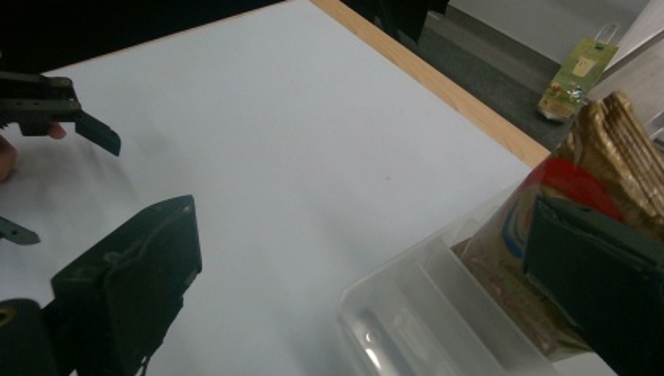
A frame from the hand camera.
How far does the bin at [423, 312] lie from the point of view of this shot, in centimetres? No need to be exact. Maybe 24 centimetres.
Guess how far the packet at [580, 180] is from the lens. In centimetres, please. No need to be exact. It's roughly 12 centimetres from the lens.
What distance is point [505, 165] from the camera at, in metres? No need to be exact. The camera is 0.35 metres from point [505, 165].
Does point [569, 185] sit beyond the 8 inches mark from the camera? Nope.
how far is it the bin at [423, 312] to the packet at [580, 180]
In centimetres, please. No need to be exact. They're about 16 centimetres apart.
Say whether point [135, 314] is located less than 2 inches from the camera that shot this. Nope.
